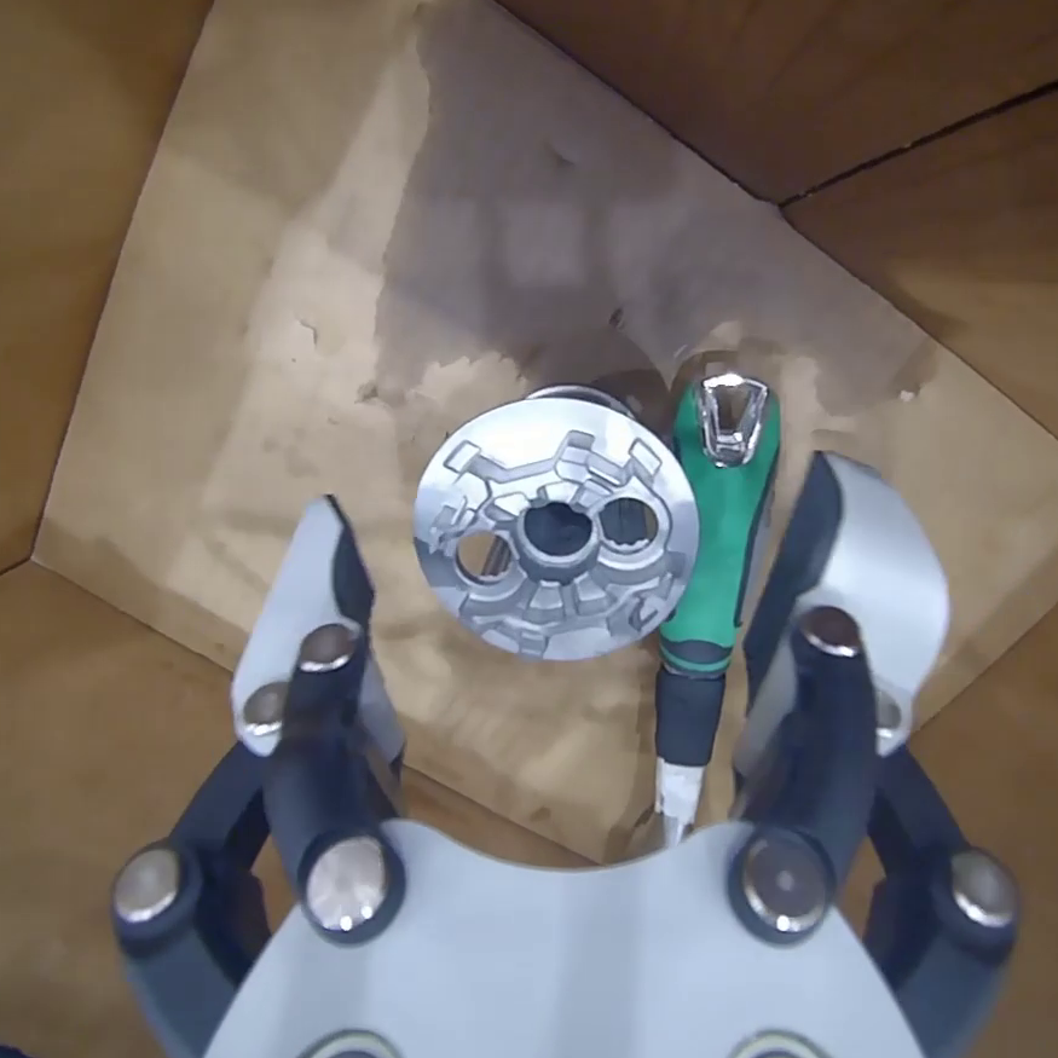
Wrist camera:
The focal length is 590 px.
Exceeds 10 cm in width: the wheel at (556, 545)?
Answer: No.
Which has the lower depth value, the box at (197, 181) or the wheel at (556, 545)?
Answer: wheel
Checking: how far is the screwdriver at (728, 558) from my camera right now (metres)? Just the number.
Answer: 0.153
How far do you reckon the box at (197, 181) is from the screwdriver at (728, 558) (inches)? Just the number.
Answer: 6.7
